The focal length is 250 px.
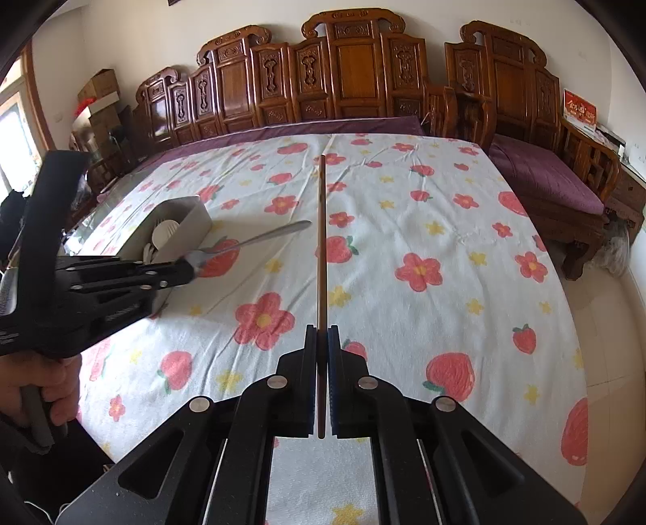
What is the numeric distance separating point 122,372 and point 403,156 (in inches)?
24.57

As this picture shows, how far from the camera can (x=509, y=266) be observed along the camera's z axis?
9.97 inches

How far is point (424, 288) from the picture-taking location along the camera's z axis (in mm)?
254

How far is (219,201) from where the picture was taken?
445mm

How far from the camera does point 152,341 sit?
252mm

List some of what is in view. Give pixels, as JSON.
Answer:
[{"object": "purple cushion", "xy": [541, 174]}, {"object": "long wooden chopstick", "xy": [322, 242]}]

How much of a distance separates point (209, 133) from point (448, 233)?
1.578 metres

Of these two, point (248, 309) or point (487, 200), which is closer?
point (248, 309)

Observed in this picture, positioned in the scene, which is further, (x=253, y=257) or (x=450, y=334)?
(x=253, y=257)

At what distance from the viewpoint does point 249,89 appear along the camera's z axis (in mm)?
1087

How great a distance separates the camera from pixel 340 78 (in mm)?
965

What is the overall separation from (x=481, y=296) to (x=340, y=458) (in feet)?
0.713

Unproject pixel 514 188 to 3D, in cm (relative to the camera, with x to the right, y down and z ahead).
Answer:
(61.4, -26.8, 58.1)

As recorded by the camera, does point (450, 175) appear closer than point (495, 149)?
Yes

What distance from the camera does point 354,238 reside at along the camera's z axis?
32.0 centimetres

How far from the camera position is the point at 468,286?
0.246 metres

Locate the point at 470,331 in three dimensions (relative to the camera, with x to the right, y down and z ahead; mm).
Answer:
(149, 59, 212)

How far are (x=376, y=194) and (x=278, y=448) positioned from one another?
0.369 metres
